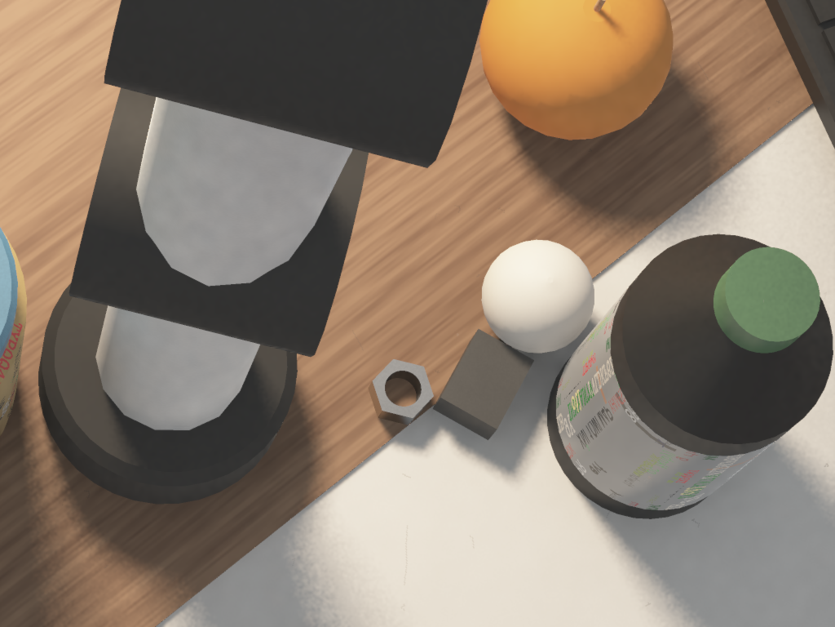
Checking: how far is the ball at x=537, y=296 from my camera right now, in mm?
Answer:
970
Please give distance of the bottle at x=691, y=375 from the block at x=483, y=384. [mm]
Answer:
120
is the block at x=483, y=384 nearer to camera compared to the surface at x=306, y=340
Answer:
nope
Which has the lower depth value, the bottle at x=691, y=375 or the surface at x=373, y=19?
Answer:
surface at x=373, y=19
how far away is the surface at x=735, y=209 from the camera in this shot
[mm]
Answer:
1036
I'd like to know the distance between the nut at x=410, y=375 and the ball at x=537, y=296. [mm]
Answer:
55
